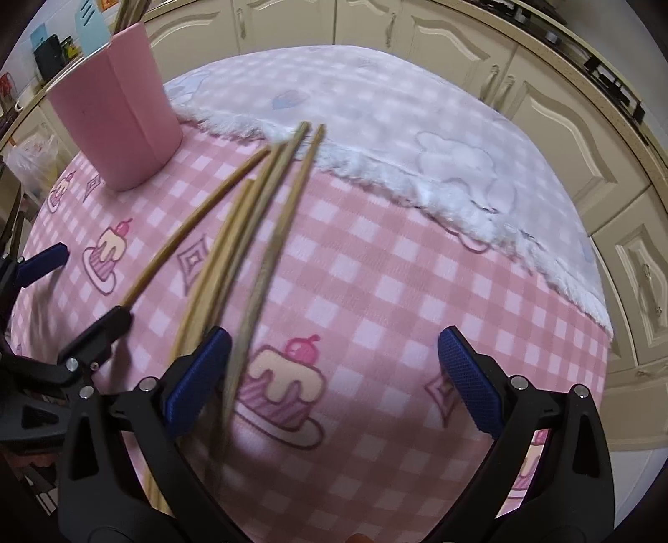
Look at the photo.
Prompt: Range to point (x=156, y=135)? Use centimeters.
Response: 13.3 centimeters.

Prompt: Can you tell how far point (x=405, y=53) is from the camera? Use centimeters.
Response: Roughly 61.7 centimeters.

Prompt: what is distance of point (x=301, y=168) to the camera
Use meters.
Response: It's about 0.147 meters away.

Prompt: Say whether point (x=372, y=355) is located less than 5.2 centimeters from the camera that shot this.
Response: No

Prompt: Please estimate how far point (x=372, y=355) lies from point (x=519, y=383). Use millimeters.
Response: It comes to 66 millimeters.

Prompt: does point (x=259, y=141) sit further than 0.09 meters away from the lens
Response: Yes

